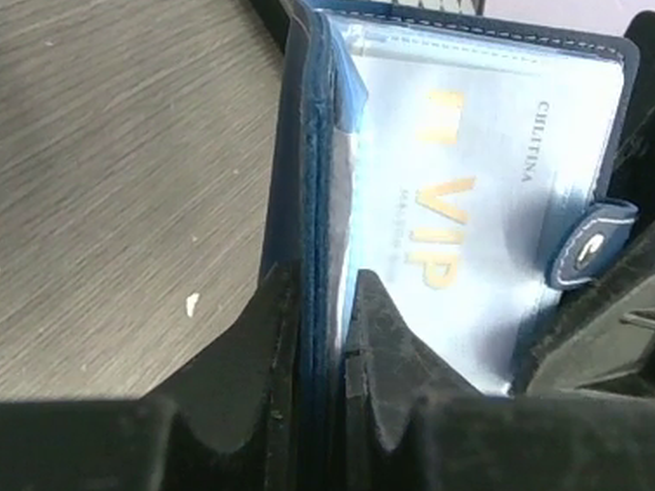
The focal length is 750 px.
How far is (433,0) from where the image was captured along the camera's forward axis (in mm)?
551

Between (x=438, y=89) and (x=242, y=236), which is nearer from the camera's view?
(x=438, y=89)

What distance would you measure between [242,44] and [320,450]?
288mm

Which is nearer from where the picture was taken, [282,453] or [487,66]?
[282,453]

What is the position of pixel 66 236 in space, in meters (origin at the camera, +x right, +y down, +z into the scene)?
(-0.088, -0.003, 0.256)

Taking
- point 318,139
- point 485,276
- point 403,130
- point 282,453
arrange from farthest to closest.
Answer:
point 485,276 → point 403,130 → point 318,139 → point 282,453

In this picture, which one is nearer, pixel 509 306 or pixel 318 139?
pixel 318 139

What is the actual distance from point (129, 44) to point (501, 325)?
0.618ft

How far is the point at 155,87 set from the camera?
11.76 inches

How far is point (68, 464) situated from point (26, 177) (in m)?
0.227

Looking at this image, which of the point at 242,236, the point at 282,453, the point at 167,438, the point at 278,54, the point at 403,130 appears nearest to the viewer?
the point at 167,438

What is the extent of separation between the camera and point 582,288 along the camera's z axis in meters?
0.179

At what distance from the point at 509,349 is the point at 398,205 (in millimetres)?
52

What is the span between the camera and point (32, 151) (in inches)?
9.58

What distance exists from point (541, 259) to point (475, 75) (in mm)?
48

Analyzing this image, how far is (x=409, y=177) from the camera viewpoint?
145 mm

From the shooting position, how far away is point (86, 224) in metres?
0.265

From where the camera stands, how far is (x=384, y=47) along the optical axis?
131 millimetres

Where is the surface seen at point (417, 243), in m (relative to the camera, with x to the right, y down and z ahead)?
(0.019, -0.001, 0.154)

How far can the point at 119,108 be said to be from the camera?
0.918ft

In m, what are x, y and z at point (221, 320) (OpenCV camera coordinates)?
(-0.046, 0.032, 0.335)

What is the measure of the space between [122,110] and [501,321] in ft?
0.570

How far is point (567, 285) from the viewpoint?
0.173 meters
